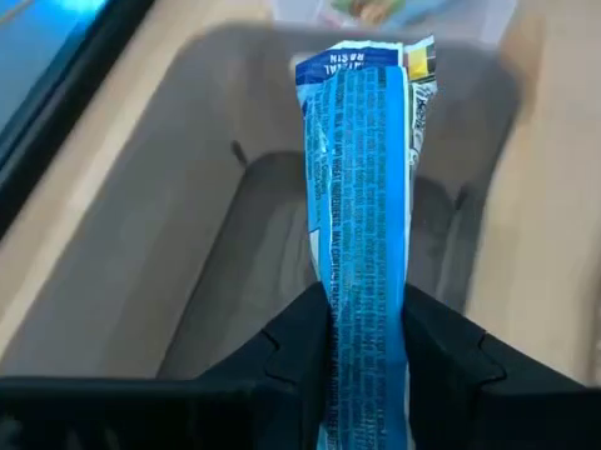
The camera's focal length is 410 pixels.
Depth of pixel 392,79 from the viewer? Pixel 392,79 sits about 3.9 inches away.
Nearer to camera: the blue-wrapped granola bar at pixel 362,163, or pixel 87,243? That's the blue-wrapped granola bar at pixel 362,163.
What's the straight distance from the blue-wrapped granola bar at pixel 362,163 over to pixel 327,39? It comes to 3.9 inches.
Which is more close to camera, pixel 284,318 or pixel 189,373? The nearer one is pixel 284,318.
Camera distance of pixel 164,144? I'd say 6.9 inches.
